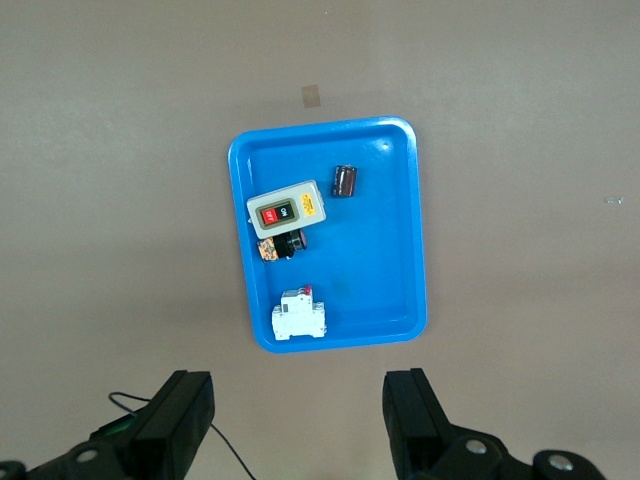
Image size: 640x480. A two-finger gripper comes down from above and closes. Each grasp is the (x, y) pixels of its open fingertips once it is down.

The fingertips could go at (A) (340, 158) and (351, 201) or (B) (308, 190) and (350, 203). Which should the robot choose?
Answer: A

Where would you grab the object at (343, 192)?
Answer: [[327, 178], [361, 183]]

